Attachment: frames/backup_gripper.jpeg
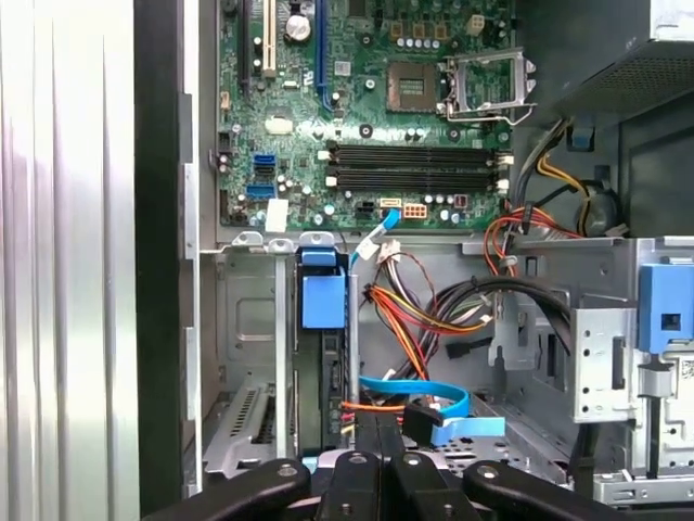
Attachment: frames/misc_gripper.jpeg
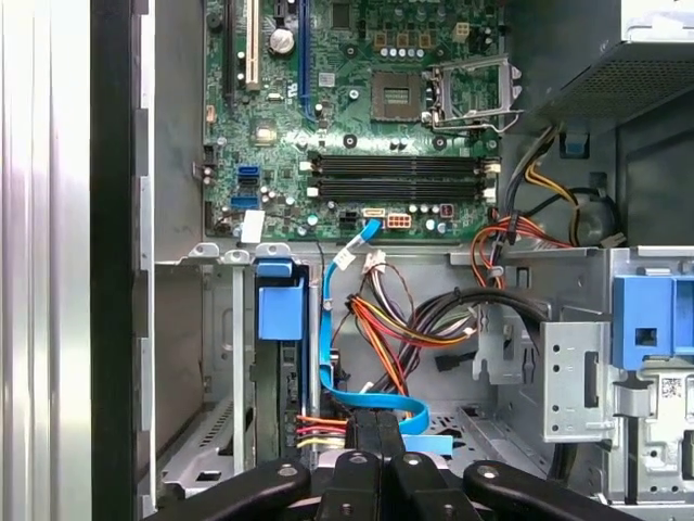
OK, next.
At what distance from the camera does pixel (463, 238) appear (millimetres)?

360

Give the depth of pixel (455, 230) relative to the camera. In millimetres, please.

360

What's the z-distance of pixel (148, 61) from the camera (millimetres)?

201

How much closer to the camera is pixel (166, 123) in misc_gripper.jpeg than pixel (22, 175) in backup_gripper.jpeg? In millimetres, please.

66

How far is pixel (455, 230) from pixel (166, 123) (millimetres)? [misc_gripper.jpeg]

234

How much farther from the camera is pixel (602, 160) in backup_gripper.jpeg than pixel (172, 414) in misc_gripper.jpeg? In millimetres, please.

104

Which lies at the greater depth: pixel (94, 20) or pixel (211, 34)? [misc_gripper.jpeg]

pixel (211, 34)

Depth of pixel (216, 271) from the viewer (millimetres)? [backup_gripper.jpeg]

361

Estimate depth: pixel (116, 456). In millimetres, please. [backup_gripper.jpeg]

365

